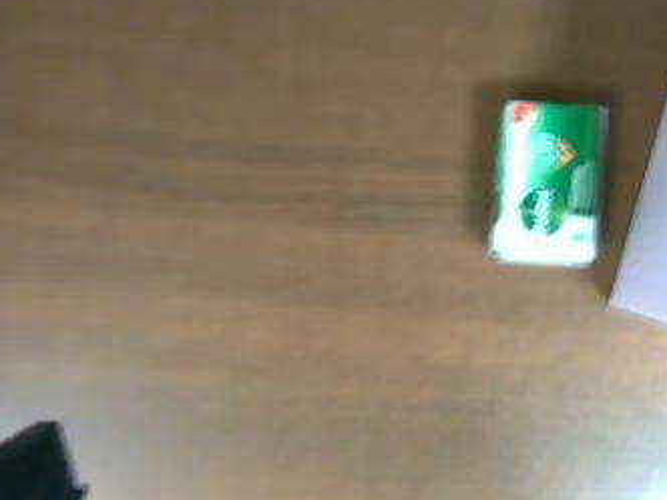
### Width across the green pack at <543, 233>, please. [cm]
The green pack at <543, 233>: about 5.9 cm.

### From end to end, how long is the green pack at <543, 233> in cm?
8.9 cm, roughly.

